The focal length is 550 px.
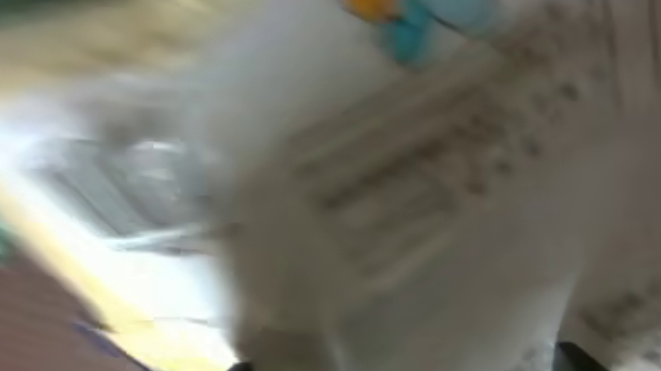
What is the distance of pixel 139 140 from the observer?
100 mm

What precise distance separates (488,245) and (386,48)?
0.04 m

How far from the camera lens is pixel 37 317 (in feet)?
0.51

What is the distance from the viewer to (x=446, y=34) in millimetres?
98

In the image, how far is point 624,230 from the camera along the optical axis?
0.356 ft

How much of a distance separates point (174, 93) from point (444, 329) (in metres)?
0.07

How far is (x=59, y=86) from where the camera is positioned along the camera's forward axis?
0.318ft

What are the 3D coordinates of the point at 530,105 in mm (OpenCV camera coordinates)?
(39, -16, 103)

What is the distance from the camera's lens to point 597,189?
10.7cm

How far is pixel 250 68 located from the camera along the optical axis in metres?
0.10

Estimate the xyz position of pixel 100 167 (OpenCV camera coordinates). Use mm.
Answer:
(-40, -3, 102)

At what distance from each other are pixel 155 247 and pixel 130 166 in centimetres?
1.7

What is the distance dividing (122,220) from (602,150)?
0.10 metres

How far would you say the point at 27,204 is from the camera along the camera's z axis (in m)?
0.11

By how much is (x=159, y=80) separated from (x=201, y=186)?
2.0cm

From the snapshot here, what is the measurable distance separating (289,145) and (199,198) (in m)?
0.02

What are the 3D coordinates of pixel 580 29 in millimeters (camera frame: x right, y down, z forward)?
(47, -29, 99)

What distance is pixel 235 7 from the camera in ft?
0.31
